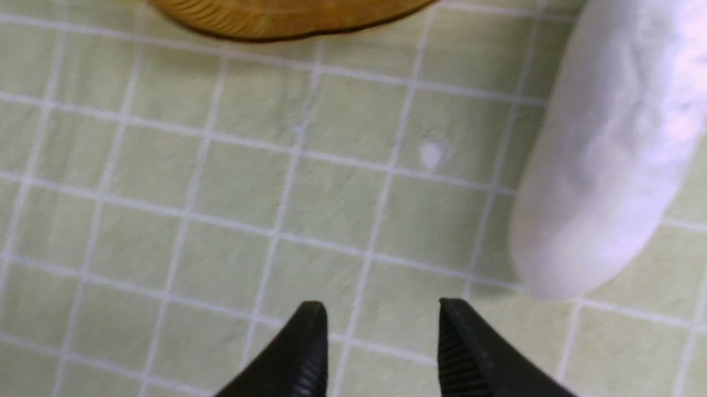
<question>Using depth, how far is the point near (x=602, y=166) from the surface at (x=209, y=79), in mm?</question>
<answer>about 190 mm</answer>
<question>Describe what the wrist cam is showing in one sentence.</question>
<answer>Two dark gripper fingers are over a pale green surface with a grid of light lines, with a whitish-pink rounded object on the right and part of a brown object at the top.</answer>
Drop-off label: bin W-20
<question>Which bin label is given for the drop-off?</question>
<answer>The drop-off label is bin W-20.</answer>
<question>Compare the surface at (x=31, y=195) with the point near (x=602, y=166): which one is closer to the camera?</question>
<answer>the point near (x=602, y=166)</answer>
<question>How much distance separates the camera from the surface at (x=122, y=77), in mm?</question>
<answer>about 267 mm</answer>
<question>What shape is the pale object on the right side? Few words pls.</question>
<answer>Elongated with a rounded end</answer>
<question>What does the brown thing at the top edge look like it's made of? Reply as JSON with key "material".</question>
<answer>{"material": "wood"}</answer>
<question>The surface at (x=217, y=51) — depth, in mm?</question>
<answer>about 259 mm</answer>
